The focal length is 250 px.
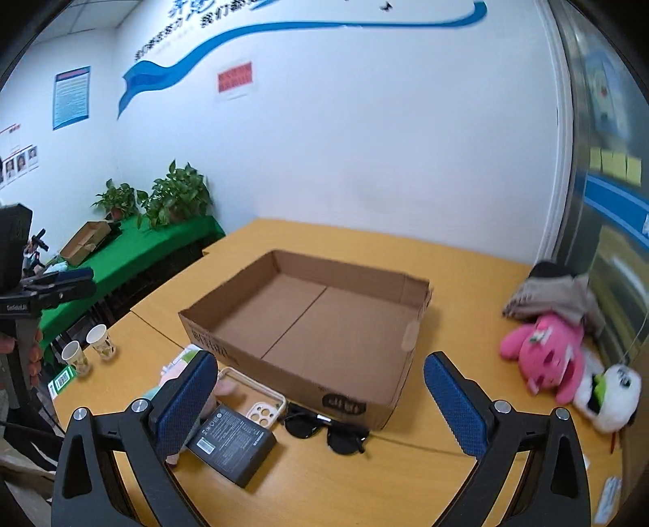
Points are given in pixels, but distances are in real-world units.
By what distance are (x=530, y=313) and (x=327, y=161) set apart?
2.859ft

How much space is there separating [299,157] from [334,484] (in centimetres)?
105.9

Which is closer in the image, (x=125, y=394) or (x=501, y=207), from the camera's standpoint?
(x=125, y=394)

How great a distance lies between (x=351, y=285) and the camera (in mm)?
619

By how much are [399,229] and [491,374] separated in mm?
676

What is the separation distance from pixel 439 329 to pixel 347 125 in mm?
769

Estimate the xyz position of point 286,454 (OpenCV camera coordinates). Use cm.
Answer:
(-5.1, 26.1, 30.3)

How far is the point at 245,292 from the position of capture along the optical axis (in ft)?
2.025

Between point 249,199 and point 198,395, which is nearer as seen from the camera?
point 198,395

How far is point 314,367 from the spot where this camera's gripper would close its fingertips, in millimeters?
336

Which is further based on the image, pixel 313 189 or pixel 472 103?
pixel 313 189

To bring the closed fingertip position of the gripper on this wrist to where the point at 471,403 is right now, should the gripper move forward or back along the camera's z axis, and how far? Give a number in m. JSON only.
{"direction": "back", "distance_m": 0.061}

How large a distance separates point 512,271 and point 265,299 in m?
0.835

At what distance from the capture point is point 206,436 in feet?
0.926

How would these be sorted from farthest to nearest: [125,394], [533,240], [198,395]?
[533,240] > [125,394] > [198,395]

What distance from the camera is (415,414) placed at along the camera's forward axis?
1.139 feet

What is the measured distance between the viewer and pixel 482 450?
0.052m

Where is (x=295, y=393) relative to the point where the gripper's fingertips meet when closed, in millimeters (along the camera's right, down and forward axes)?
(-40, 142, 234)

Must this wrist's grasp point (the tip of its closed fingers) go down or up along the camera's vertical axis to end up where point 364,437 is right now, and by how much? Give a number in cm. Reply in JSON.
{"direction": "down", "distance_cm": 20.3}

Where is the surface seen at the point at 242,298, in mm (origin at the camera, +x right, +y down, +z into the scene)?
(-198, 47, 611)

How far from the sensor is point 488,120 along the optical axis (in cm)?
57.0

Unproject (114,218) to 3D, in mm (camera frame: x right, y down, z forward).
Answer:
(-1775, -529, 1558)

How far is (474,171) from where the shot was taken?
0.695m

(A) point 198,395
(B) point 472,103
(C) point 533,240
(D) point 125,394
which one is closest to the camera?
(A) point 198,395

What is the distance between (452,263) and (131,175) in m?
2.336

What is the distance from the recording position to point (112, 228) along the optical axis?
3.889 ft

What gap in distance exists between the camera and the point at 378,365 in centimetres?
43.5
